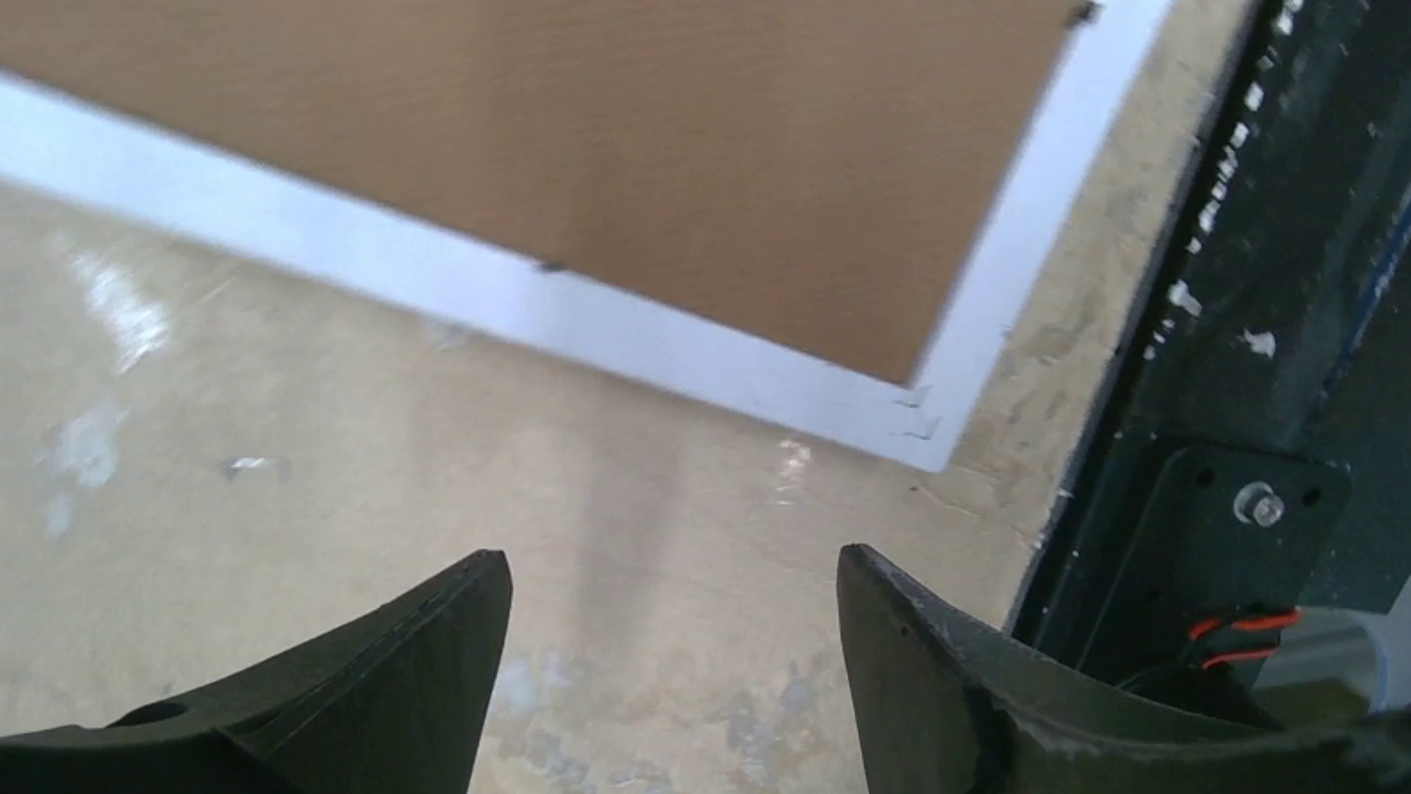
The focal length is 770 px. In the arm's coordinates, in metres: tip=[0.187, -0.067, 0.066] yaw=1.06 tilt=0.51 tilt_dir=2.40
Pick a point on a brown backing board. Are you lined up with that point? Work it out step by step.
Brown backing board: at (737, 152)
Spot straight below the gripper: (654, 456)
Gap right in the image ≈ 0.019 m
Gap up in the image ≈ 0.076 m
Image right, in the arm's axes = (cos(yaw), sin(yaw)) = (cos(1.06), sin(1.06)) = (0.489, 0.872)
Image up, in the arm's axes = (-sin(yaw), cos(yaw)) = (-0.872, 0.489)
Move = gap right × image right + gap up × image up = 0.019 × (0.489, 0.872) + 0.076 × (-0.872, 0.489) = (-0.057, 0.054) m
New position = tip + move = (0.187, -0.067) + (-0.057, 0.054) = (0.130, -0.013) m
Length of the move = √((-0.057)² + 0.054²) = 0.079 m
Lined up (within 0.02 m)? 0.079 ≥ 0.02, so no
